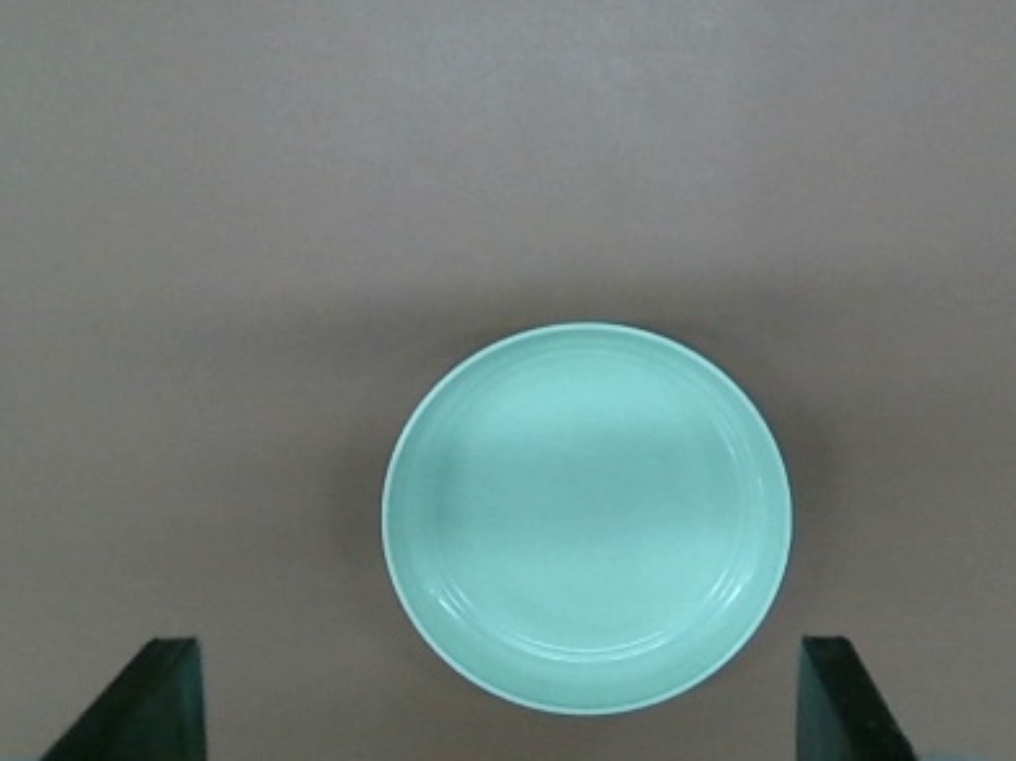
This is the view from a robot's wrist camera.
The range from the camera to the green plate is 502 millimetres.
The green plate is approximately 195 millimetres in width.
